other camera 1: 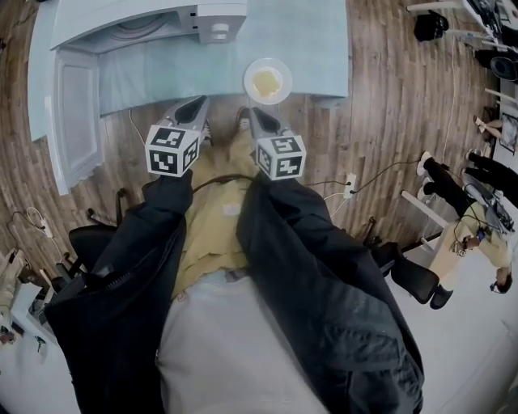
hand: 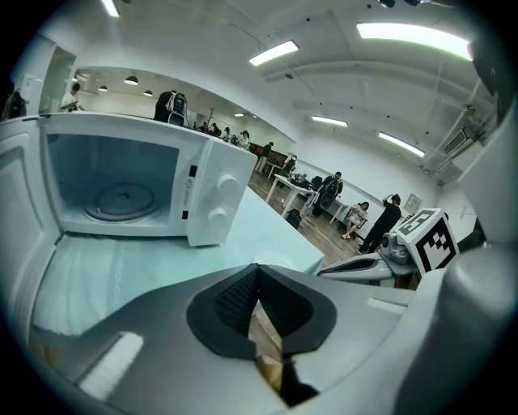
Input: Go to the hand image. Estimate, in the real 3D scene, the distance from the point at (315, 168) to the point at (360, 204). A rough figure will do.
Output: It's about 230 centimetres.
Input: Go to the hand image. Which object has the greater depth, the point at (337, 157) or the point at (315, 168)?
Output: The point at (315, 168) is the more distant one.
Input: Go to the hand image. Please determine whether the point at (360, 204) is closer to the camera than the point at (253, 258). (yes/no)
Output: no
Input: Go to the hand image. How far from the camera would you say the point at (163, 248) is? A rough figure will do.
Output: That's 24 centimetres.
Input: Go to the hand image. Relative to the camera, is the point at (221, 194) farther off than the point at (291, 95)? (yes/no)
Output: no
